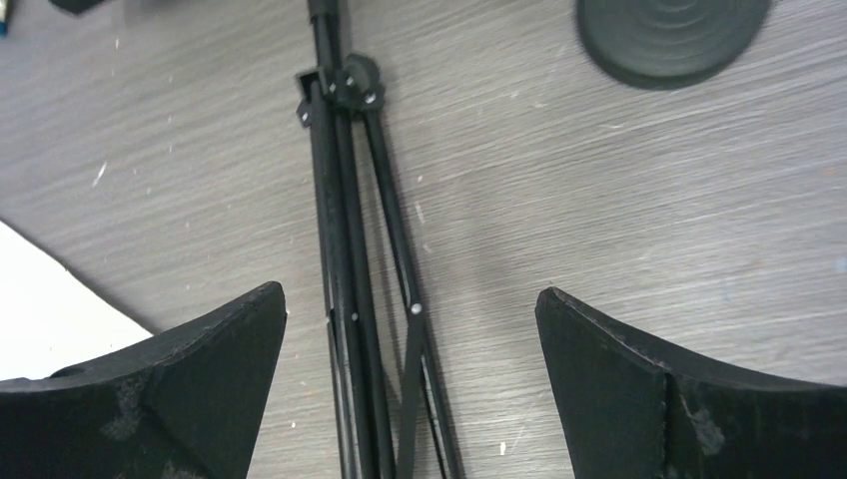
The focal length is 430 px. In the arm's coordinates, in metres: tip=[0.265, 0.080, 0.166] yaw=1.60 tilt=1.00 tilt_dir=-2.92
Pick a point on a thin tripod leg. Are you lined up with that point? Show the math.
Thin tripod leg: pixel (419, 346)
Where the gripper would land if it went straight down: (477, 290)
Offset right in the image: about -0.036 m
Offset up in the image: about -0.036 m
Image right, in the arm's axes = (cos(yaw), sin(yaw)) = (cos(1.60), sin(1.60)) = (-0.029, 1.000)
Image up, in the arm's axes = (-sin(yaw), cos(yaw)) = (-1.000, -0.029)
Move = offset right * image right + offset up * image up = -0.036 * (-0.029, 1.000) + (-0.036) * (-1.000, -0.029) = (0.037, -0.035) m
New position = tip + move = (0.265, 0.080) + (0.037, -0.035) = (0.302, 0.045) m
Length of the move = sqrt(0.037^2 + (-0.035)^2) = 0.051 m
Lined up (within 0.02 m)? 0.051 >= 0.02, so no
